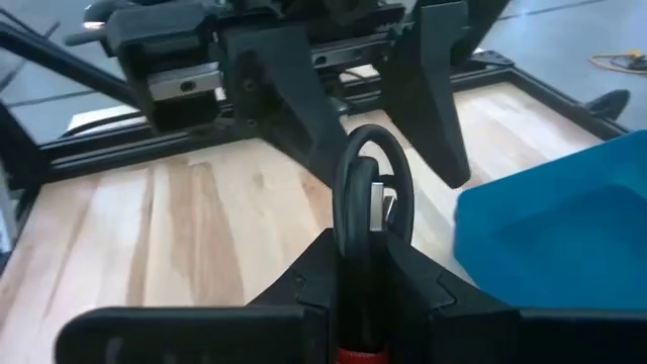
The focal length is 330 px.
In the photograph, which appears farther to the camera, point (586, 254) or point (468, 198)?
point (586, 254)

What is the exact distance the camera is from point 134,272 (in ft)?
1.07

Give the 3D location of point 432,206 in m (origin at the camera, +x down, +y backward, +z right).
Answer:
(0.025, -0.368, 0.119)

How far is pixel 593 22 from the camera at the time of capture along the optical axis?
9.867 ft

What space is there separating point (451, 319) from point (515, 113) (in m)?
0.53

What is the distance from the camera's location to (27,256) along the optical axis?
1.134ft

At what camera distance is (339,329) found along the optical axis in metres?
0.08

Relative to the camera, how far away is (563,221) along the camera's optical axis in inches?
13.60

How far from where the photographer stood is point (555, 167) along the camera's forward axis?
320mm

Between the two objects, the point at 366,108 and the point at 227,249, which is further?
the point at 366,108

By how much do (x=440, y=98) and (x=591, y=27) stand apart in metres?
3.90

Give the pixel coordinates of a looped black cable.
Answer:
(366,190)

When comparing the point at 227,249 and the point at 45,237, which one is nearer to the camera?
the point at 227,249

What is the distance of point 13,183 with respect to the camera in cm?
39.8

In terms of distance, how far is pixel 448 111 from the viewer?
0.14m

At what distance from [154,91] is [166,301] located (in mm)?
238

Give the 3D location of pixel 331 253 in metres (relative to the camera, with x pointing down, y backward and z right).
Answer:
(0.018, -0.084, 0.001)

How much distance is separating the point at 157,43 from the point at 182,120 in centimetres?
4.2
